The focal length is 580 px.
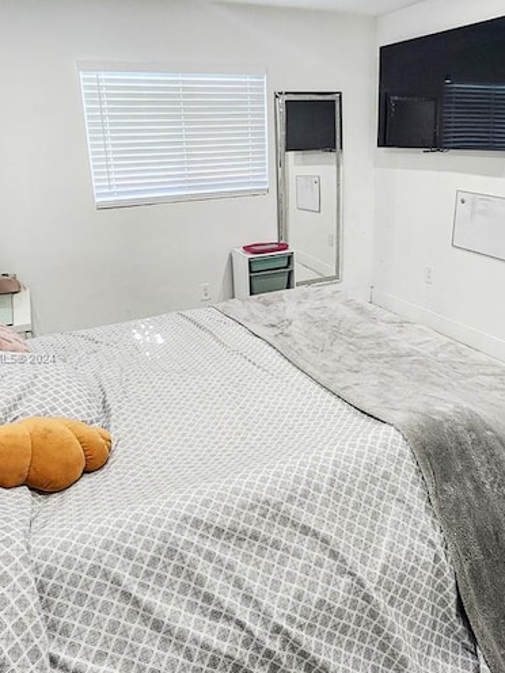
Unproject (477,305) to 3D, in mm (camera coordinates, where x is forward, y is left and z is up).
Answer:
(4139, -1672, 224)

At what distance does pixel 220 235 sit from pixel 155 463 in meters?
3.30

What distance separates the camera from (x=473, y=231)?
4070 millimetres

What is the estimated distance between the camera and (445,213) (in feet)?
14.2

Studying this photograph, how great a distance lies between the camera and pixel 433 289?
15.0 feet

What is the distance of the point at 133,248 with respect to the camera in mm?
4423

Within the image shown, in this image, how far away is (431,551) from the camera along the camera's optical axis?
51.1 inches

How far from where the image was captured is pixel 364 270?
17.4ft

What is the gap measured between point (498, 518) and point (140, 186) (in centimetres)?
367

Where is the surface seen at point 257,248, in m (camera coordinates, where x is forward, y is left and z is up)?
(4.63, -0.05, 0.69)

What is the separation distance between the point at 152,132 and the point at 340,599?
383 cm

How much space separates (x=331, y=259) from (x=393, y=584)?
4067mm

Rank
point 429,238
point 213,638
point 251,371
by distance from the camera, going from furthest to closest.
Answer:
1. point 429,238
2. point 251,371
3. point 213,638

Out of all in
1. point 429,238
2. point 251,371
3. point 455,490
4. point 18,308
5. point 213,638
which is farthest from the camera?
point 429,238

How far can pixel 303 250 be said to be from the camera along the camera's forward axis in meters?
4.96

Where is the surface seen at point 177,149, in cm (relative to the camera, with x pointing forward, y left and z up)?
(444, 54, 138)

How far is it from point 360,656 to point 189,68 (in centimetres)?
409

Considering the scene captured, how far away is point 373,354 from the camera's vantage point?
2230 mm

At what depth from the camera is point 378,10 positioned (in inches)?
177

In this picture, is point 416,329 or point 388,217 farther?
point 388,217

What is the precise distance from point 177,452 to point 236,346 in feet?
2.84

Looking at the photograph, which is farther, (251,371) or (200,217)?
(200,217)
